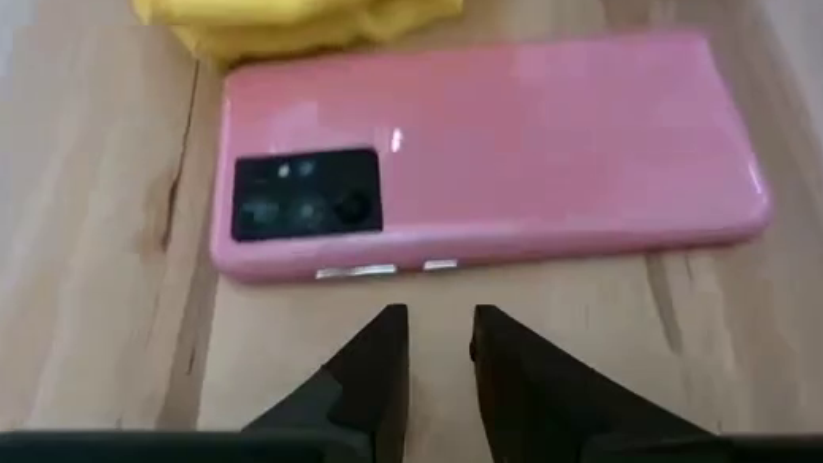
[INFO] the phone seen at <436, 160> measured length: 153 millimetres
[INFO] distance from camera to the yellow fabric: 149 millimetres
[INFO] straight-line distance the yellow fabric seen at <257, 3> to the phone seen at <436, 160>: 69 millimetres
